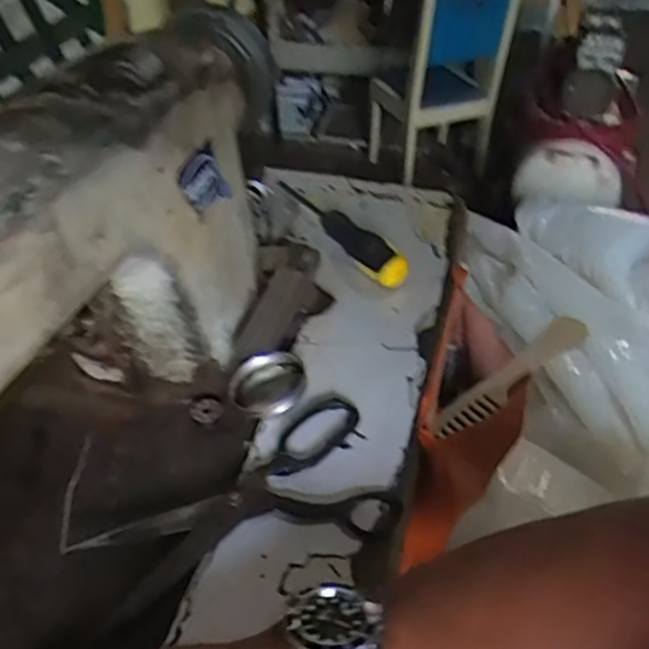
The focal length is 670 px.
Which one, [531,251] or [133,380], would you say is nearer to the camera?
[133,380]

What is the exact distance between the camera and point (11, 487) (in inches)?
16.45

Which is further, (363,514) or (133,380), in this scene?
(133,380)

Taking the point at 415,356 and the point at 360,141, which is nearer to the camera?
the point at 415,356

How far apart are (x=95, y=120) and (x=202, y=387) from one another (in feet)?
0.68

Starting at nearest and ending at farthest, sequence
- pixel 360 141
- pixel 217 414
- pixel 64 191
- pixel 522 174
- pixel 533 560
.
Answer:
1. pixel 64 191
2. pixel 533 560
3. pixel 217 414
4. pixel 522 174
5. pixel 360 141

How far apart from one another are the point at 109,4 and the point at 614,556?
1662mm

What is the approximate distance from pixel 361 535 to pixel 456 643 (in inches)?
4.02

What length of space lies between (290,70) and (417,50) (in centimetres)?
76.6

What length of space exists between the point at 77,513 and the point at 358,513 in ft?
0.55

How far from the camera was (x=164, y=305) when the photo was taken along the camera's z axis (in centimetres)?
40.2

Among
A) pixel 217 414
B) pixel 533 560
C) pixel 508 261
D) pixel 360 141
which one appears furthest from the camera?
pixel 360 141

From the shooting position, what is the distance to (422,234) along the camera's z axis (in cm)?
63.3

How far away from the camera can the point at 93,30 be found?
5.037 feet

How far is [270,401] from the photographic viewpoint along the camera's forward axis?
46.5cm

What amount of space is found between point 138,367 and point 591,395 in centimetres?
83.2

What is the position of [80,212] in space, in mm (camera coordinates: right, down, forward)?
(-107, -49, 295)

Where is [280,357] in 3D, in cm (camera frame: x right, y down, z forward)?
(-3.1, 2.4, 48.0)

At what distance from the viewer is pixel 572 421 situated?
1.07 m

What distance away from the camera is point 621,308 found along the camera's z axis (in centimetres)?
108.4

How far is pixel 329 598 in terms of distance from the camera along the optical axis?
296mm

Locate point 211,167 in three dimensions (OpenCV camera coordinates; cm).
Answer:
(-6.9, -9.6, 41.0)

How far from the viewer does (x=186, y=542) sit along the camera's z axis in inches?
14.83
